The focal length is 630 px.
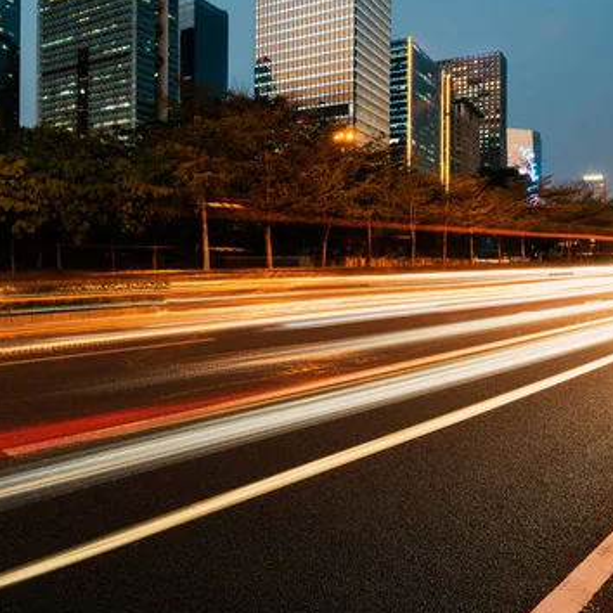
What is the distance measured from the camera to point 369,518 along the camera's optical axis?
4.25 meters

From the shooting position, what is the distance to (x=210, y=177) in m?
30.6

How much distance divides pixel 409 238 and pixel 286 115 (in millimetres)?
25096

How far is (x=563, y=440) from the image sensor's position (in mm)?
6021

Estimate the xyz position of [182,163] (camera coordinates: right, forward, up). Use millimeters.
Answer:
(-6150, 30979, 7134)

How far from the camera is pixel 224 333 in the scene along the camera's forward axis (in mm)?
13494

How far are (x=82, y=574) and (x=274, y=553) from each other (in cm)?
105

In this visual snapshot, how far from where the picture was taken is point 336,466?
5.17 m

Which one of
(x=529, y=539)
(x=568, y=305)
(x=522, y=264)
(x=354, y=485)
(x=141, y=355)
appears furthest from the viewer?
(x=522, y=264)

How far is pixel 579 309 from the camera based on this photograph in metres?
19.3

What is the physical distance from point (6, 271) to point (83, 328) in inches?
1111

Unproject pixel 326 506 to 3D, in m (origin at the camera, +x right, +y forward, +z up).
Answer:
(0.14, 4.41, -1.35)

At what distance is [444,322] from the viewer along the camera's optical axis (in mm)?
15317

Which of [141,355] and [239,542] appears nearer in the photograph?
[239,542]

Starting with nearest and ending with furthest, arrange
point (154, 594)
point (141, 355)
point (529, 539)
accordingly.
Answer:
point (154, 594) < point (529, 539) < point (141, 355)

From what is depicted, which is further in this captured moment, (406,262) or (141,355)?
(406,262)

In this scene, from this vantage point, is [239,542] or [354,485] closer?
[239,542]

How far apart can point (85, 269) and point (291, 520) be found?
1438 inches

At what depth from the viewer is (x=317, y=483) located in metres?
4.80

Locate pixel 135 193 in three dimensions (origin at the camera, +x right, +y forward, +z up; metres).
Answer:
(-8.42, 30.92, 5.64)

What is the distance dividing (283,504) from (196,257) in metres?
36.8

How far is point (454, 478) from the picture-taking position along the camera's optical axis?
16.4 ft

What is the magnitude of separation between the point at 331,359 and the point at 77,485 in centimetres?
576
